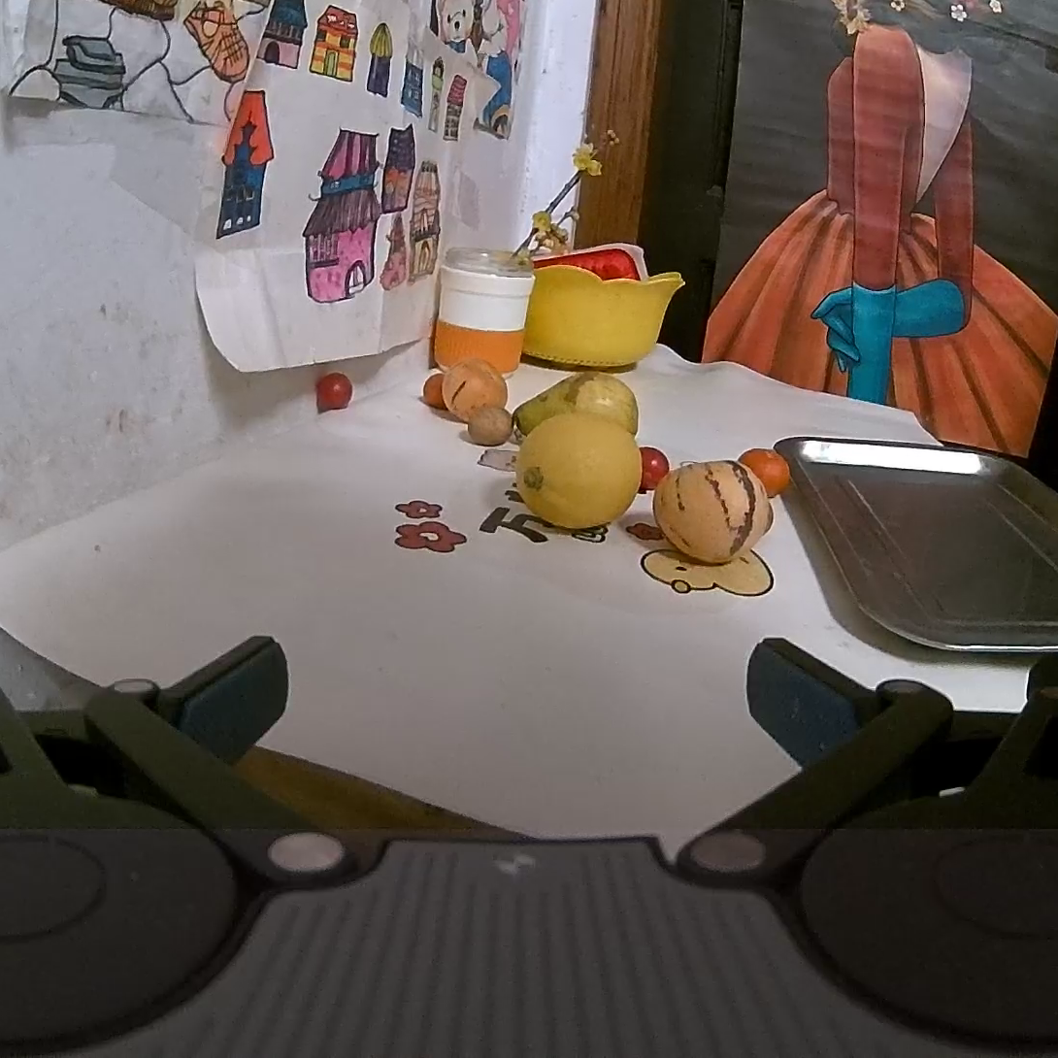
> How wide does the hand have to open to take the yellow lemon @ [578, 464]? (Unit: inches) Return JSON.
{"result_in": 2.2}
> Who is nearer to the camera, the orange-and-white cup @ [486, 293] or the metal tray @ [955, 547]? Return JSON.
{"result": "metal tray"}
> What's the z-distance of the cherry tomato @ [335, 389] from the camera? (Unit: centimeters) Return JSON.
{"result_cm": 46.1}
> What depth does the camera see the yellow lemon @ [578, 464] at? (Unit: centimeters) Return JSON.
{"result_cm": 31.6}
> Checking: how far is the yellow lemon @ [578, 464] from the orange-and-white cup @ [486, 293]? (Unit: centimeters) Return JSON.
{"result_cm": 32.0}
